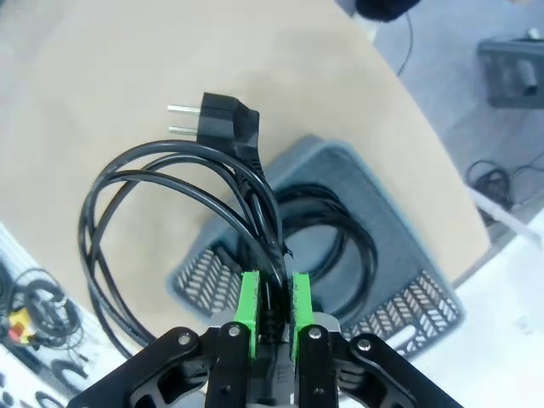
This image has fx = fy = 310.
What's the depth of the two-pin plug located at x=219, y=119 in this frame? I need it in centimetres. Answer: 13.2 centimeters
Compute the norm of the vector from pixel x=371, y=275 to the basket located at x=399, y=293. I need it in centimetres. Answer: 8.7 centimeters
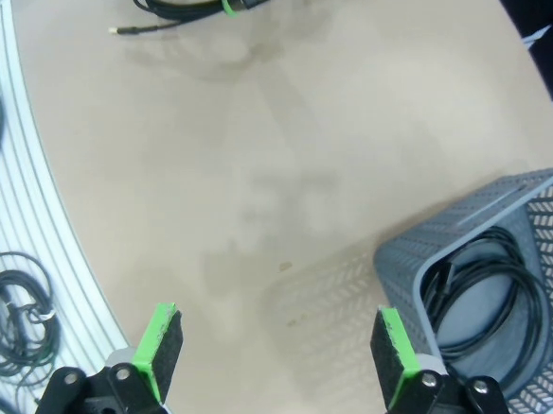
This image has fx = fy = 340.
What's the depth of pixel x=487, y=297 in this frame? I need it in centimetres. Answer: 33.2 centimeters
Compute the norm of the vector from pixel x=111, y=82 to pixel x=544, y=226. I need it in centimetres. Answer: 50.6 centimeters
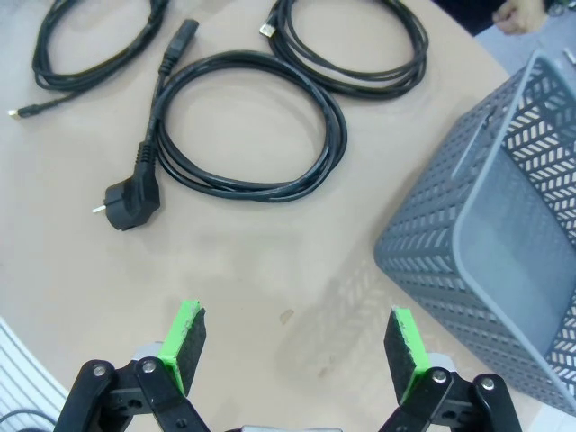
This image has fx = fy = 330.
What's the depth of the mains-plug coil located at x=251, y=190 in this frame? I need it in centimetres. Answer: 25.5 centimeters
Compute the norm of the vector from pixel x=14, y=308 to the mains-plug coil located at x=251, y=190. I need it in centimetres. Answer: 24.9 centimeters
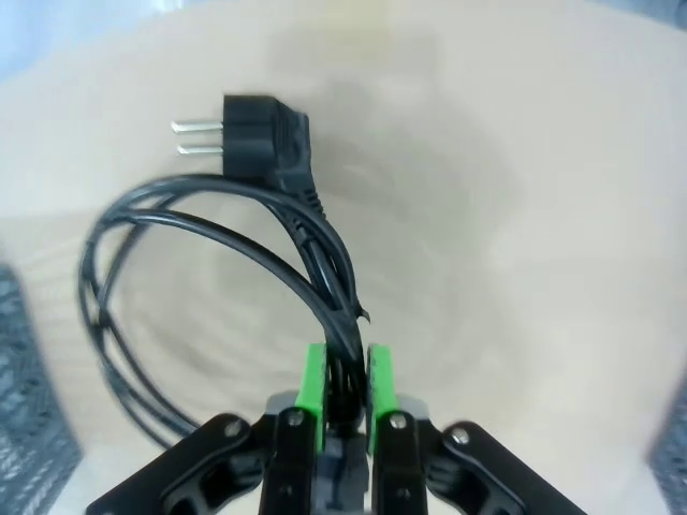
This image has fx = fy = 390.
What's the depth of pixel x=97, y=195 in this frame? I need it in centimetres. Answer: 19.7 centimeters
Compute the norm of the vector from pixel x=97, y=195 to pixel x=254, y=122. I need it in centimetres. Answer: 13.3 centimeters
